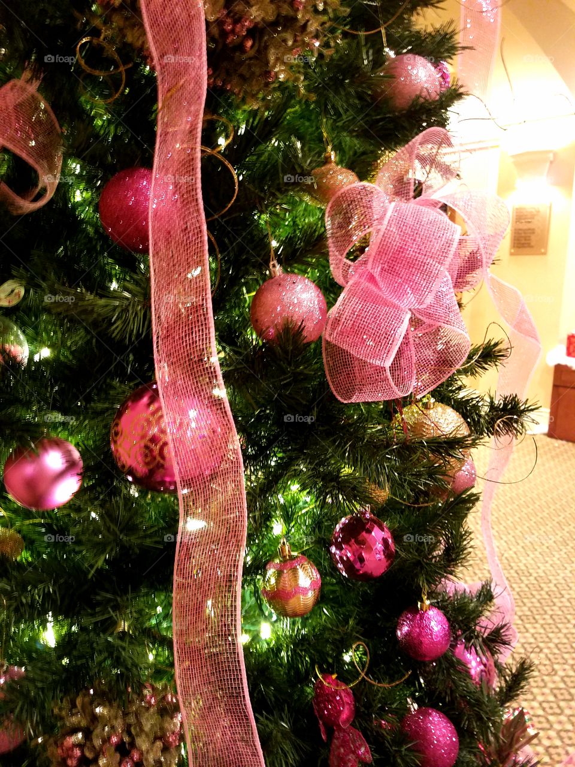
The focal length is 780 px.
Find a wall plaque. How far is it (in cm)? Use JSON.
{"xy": [530, 229], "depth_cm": 421.2}
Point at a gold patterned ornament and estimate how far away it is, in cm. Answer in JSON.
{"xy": [290, 583], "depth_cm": 88.3}
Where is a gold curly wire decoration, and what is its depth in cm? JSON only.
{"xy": [360, 672], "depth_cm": 94.5}
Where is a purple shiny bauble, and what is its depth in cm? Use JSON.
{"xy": [127, 208], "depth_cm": 77.2}
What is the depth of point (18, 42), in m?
0.76
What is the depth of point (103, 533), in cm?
75.3
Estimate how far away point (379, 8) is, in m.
0.91
